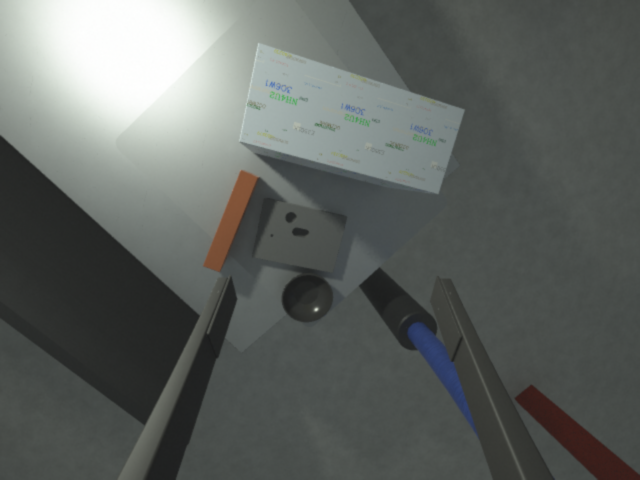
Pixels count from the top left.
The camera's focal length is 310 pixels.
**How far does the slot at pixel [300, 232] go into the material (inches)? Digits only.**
0.7

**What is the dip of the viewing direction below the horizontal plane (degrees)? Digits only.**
75

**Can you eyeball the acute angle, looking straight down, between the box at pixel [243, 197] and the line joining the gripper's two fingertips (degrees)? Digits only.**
65

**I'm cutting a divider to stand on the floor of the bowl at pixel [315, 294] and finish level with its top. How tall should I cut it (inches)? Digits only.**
1.1

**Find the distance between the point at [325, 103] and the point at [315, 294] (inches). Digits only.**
14.7

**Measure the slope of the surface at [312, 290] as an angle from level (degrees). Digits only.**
1

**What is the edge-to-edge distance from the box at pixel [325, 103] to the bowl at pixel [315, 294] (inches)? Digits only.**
7.4

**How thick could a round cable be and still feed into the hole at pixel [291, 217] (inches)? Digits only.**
0.8

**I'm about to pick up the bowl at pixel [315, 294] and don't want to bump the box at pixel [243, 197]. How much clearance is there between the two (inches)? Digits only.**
4.6

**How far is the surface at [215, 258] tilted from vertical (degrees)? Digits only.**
90

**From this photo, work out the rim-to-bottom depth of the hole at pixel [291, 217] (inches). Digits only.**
0.5

